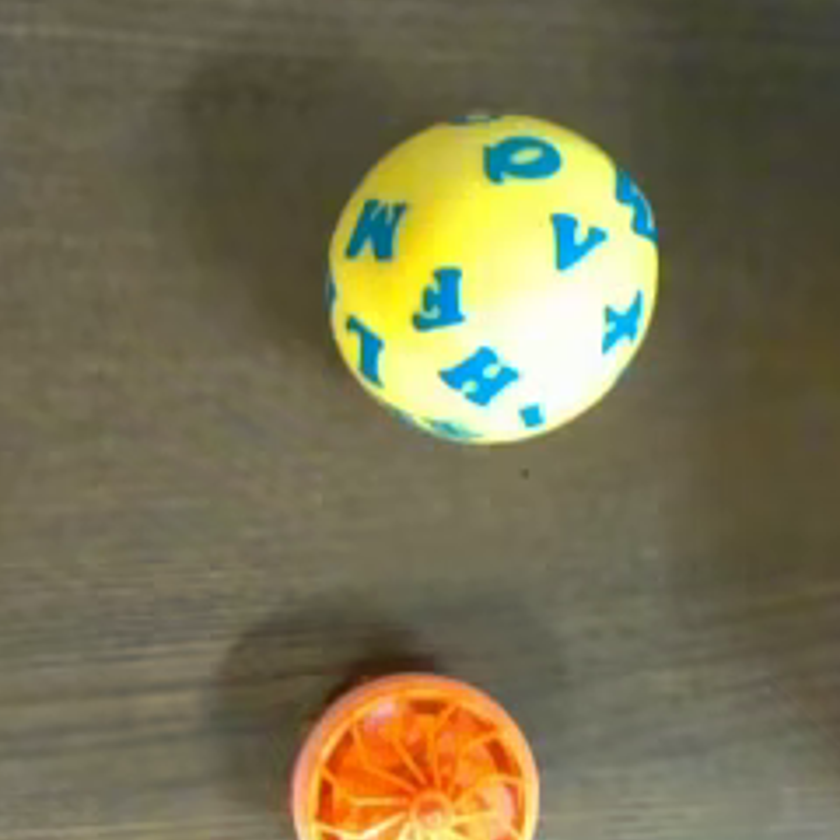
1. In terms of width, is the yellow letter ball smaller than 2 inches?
No.
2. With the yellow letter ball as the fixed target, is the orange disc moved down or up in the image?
up
